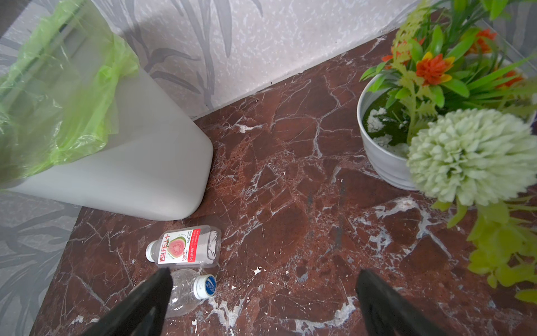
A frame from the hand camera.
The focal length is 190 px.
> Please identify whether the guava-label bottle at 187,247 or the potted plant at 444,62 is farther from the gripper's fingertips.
guava-label bottle
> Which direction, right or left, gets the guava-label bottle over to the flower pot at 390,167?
right
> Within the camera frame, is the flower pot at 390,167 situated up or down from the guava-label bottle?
up
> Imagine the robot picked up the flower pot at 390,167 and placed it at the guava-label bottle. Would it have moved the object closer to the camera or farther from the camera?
farther
